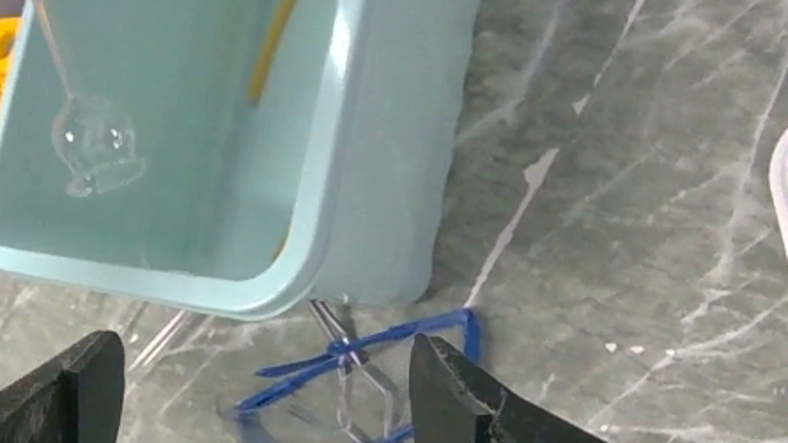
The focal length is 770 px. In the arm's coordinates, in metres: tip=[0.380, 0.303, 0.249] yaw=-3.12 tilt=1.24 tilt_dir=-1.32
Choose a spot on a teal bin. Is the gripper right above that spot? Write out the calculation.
Teal bin: pixel (232, 206)
Where the gripper would land: (587, 429)
Gap right in the image ≈ -0.200 m
Gap up in the image ≈ 0.145 m
Image right, in the arm's axes = (cos(yaw), sin(yaw)) = (cos(-3.12), sin(-3.12)) = (-1.000, -0.022)
Image up, in the arm's axes = (-sin(yaw), cos(yaw)) = (0.022, -1.000)
Move = gap right * image right + gap up * image up = -0.200 * (-1.000, -0.022) + 0.145 * (0.022, -1.000) = (0.203, -0.141) m
Target = tip + move = (0.380, 0.303) + (0.203, -0.141) = (0.583, 0.162) m
Length of the move = sqrt(0.203^2 + (-0.141)^2) = 0.247 m
Lined up (within 0.02 m)? 0.247 >= 0.02, so no
